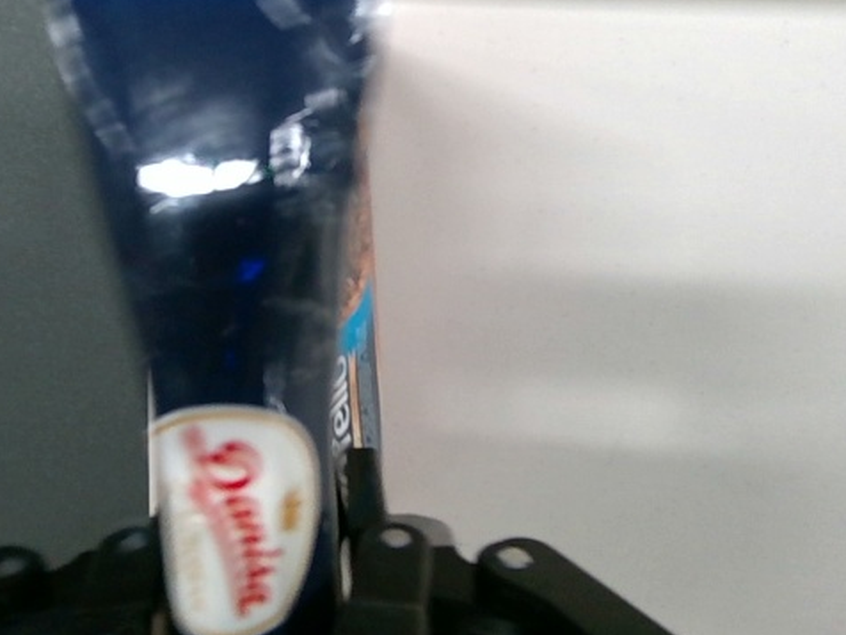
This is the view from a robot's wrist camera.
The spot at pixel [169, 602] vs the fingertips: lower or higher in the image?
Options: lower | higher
lower
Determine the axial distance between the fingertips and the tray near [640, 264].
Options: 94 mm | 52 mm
52 mm
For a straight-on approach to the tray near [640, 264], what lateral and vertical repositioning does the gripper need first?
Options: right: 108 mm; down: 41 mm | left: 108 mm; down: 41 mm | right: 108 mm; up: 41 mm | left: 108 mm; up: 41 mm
right: 108 mm; up: 41 mm
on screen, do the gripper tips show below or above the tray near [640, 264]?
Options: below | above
below
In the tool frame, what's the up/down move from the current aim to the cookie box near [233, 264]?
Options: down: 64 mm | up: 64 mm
up: 64 mm
